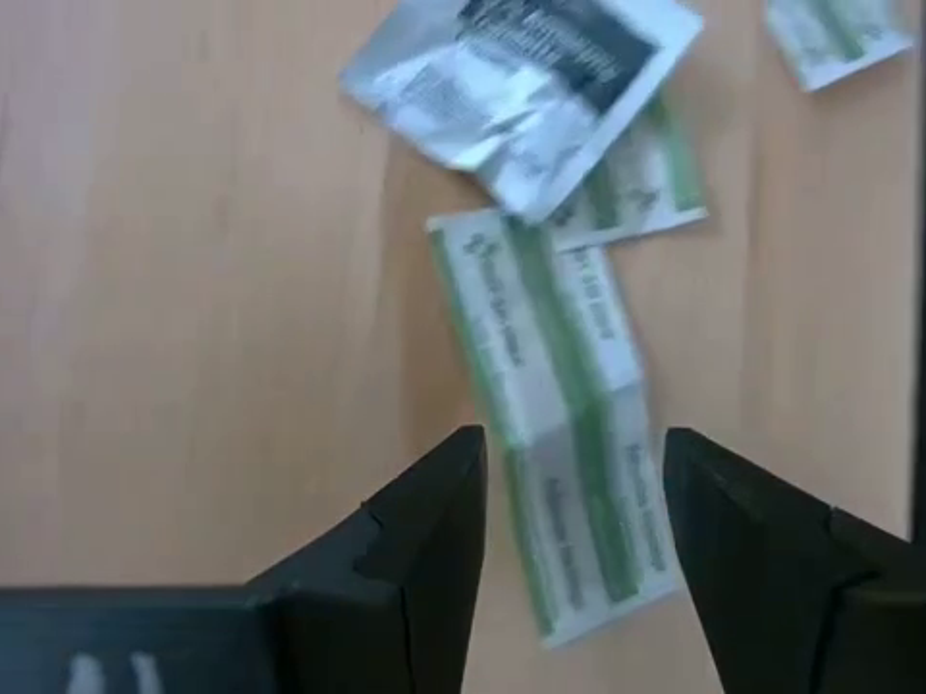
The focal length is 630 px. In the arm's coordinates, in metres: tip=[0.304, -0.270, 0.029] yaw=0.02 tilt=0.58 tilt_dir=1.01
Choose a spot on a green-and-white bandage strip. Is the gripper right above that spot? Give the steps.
Green-and-white bandage strip: pixel (558, 417)
Going straight down, the gripper lands at: (546, 457)
Gap right in the picture ≈ 0.003 m
Gap up in the picture ≈ 0.008 m
Picture right, in the arm's axes = (cos(yaw), sin(yaw)) = (cos(0.02), sin(0.02)) = (1.000, 0.020)
Picture up, in the arm's axes = (-sin(yaw), cos(yaw)) = (-0.020, 1.000)
Move = gap right × picture right + gap up × picture up = 0.003 × (1.000, 0.020) + 0.008 × (-0.020, 1.000) = (0.003, 0.008) m
Target = tip + move = (0.304, -0.270) + (0.003, 0.008) = (0.307, -0.262) m
Distance to move = √(0.003² + 0.008²) = 0.009 m
Lined up (within 0.02 m)? 0.009 < 0.02, so yes
